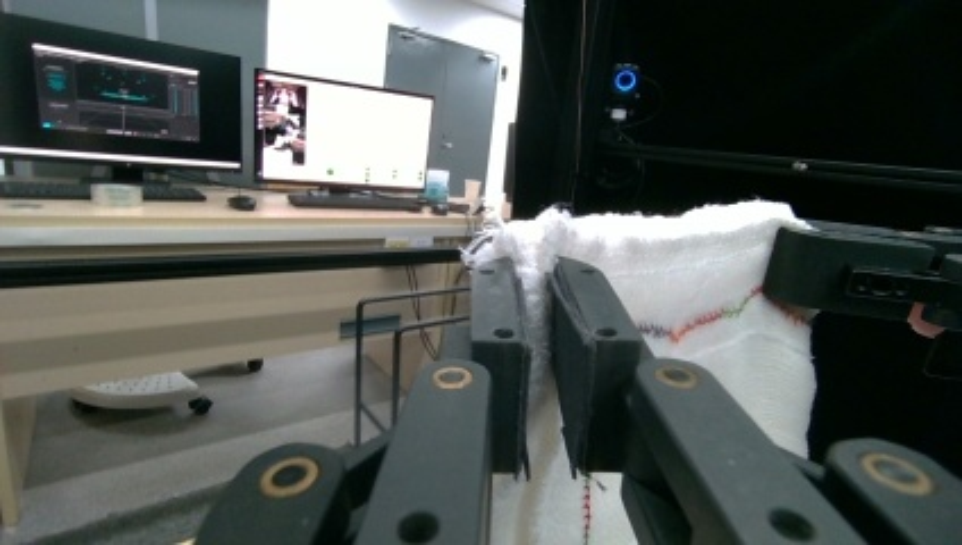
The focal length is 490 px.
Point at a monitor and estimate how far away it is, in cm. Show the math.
Position in the image: (121, 103)
Edges: (107, 166), (131, 36)
Apparent span = √((131 - 107)² + (166 - 36)²) = 132 px
Physical span ≈ 36.5 cm
Distance from the camera = focal length × physical span / apparent span = 490 × 36.5 / 132 = 135.5 cm
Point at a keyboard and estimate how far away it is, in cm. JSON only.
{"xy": [14, 189], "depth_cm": 115.9}
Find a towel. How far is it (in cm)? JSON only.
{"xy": [684, 264], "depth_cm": 13.7}
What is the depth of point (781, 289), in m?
0.150
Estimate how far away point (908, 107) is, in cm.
94.2
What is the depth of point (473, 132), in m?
5.201
